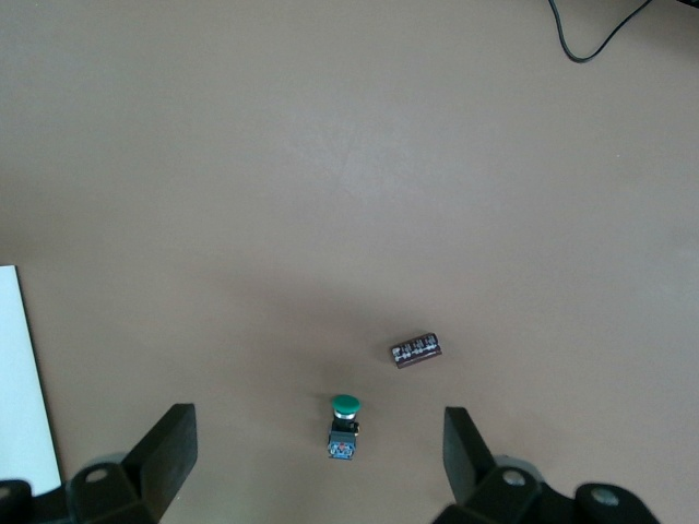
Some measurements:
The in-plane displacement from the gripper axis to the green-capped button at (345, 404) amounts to 0.006 meters right and 0.172 meters down.
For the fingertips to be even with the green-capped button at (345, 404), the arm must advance 0.379 meters.
